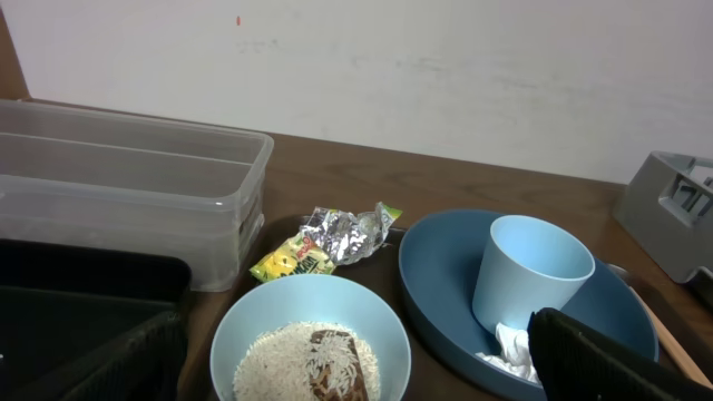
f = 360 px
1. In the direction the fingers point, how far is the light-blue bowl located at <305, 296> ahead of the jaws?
Something like 5.7 inches.
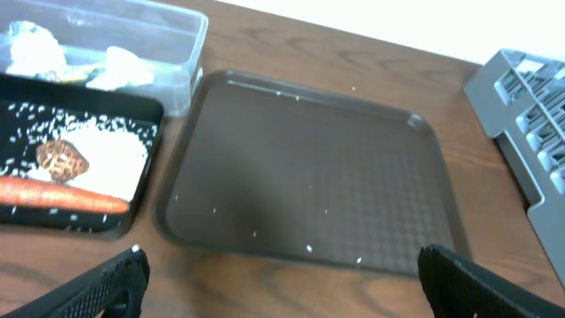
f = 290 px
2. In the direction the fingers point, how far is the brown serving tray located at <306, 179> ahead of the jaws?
Something like 11.0 inches.
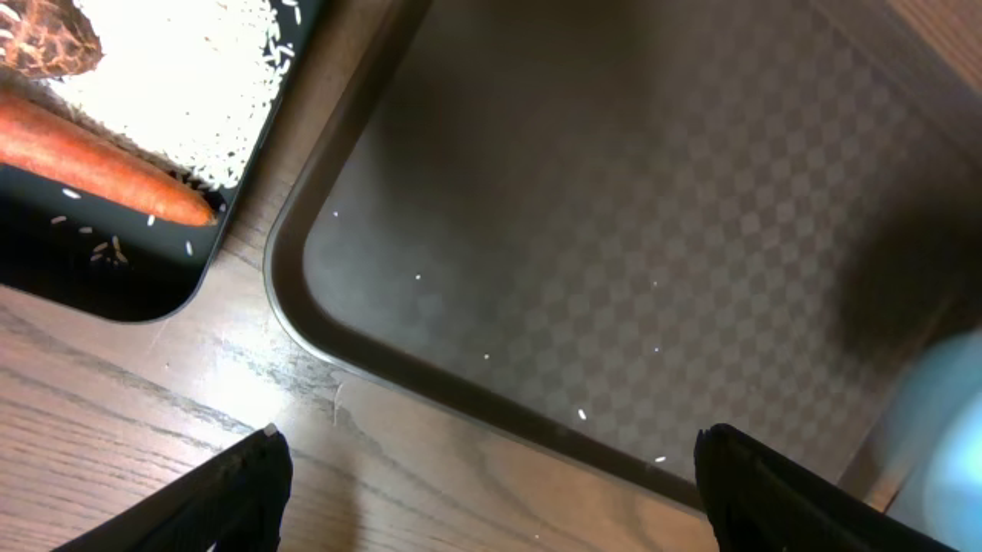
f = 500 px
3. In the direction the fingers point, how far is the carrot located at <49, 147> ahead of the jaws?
Something like 4.5 inches.
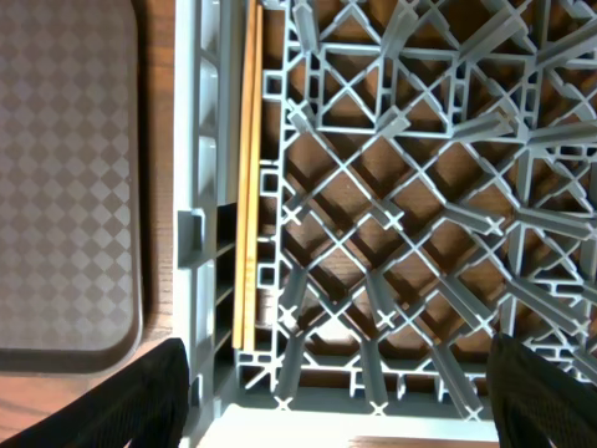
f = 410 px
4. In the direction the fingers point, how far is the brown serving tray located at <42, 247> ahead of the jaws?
Something like 7.6 inches.
